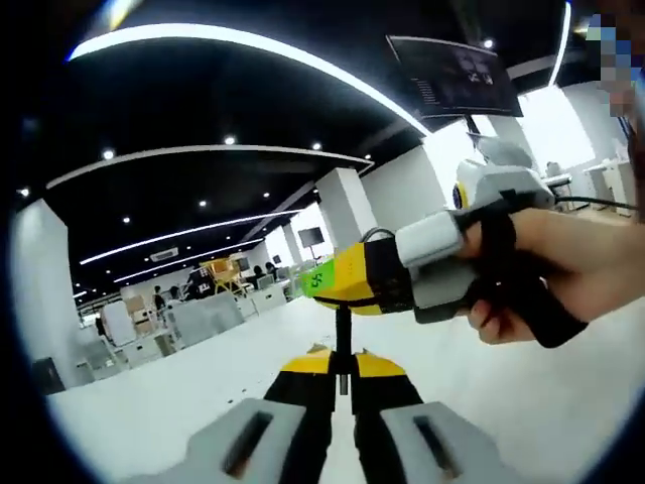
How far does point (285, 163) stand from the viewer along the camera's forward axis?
3.816m

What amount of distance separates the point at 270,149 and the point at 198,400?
3.322 metres

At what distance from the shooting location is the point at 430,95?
0.529 m

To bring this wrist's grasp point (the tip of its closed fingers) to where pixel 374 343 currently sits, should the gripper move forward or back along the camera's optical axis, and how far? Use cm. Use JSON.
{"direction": "forward", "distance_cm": 20.6}

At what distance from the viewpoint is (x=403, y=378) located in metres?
0.079

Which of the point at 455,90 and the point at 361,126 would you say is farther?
the point at 361,126

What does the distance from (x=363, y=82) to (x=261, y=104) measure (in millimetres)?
1277

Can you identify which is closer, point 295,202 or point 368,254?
point 368,254

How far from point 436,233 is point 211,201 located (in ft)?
15.860

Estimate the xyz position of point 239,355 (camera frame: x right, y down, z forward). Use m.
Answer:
(-0.249, 0.269, 0.441)

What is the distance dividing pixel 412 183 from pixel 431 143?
110.3 centimetres

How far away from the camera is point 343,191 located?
4.405 metres

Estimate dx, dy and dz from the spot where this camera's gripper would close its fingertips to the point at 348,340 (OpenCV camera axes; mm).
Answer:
(9, 10, 5)

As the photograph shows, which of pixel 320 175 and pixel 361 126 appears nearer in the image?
pixel 361 126

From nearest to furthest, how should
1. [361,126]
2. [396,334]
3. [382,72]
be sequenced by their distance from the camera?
[396,334], [382,72], [361,126]

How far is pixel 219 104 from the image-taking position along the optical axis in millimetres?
1761

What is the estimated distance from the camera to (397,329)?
35.1cm

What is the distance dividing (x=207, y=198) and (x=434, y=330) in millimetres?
4616

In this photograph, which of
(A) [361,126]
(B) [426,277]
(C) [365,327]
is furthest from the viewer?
(A) [361,126]

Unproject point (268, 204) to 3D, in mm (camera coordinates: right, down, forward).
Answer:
(-1908, -1190, 5481)

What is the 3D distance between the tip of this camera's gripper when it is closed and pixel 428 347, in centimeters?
20.3

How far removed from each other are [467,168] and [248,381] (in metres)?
0.428

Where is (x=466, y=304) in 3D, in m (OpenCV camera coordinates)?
(0.087, 0.038, 0.123)

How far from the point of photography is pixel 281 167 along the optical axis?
153.75 inches

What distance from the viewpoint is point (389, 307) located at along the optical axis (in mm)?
139

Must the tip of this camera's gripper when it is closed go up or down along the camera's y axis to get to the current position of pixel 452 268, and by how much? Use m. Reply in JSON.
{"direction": "up", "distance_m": 0.039}

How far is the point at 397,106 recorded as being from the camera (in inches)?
99.62
